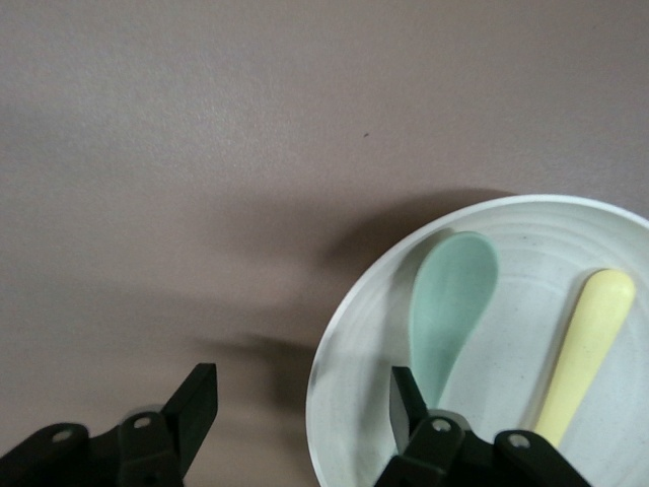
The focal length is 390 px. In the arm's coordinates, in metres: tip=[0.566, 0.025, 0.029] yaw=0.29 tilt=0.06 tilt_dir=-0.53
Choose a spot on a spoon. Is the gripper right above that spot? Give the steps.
Spoon: at (451, 304)
Going straight down, the gripper lands at: (304, 363)
Error right in the picture ~ 0.071 m
Error up in the picture ~ 0.030 m
Picture right, in the arm's axes = (cos(yaw), sin(yaw)) = (cos(0.29), sin(0.29)) = (0.958, 0.286)
Picture up, in the arm's axes = (-sin(yaw), cos(yaw)) = (-0.286, 0.958)
Move = error right * picture right + error up * picture up = 0.071 * (0.958, 0.286) + 0.030 * (-0.286, 0.958) = (0.059, 0.049) m
Target = tip + move = (0.566, 0.025) + (0.059, 0.049) = (0.625, 0.074) m
Distance to move = sqrt(0.059**2 + 0.049**2) = 0.077 m
Lined up (within 0.02 m)? 0.077 >= 0.02, so no
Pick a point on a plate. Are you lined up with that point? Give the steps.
Plate: at (350, 335)
Going straight down, the gripper lands at: (304, 363)
Error right in the picture ~ 0.023 m
Error up in the picture ~ 0.015 m
Picture right, in the arm's axes = (cos(yaw), sin(yaw)) = (cos(0.29), sin(0.29)) = (0.958, 0.286)
Picture up, in the arm's axes = (-sin(yaw), cos(yaw)) = (-0.286, 0.958)
Move = error right * picture right + error up * picture up = 0.023 * (0.958, 0.286) + 0.015 * (-0.286, 0.958) = (0.018, 0.021) m
Target = tip + move = (0.566, 0.025) + (0.018, 0.021) = (0.584, 0.046) m
Distance to move = sqrt(0.018**2 + 0.021**2) = 0.028 m
Lined up (within 0.02 m)? 0.028 >= 0.02, so no
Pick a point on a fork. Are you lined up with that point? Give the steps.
Fork: at (589, 345)
Going straight down, the gripper lands at: (304, 363)
Error right in the picture ~ 0.141 m
Error up in the picture ~ 0.007 m
Picture right, in the arm's axes = (cos(yaw), sin(yaw)) = (cos(0.29), sin(0.29)) = (0.958, 0.286)
Picture up, in the arm's axes = (-sin(yaw), cos(yaw)) = (-0.286, 0.958)
Move = error right * picture right + error up * picture up = 0.141 * (0.958, 0.286) + 0.007 * (-0.286, 0.958) = (0.133, 0.047) m
Target = tip + move = (0.566, 0.025) + (0.133, 0.047) = (0.699, 0.072) m
Distance to move = sqrt(0.133**2 + 0.047**2) = 0.141 m
Lined up (within 0.02 m)? 0.141 >= 0.02, so no
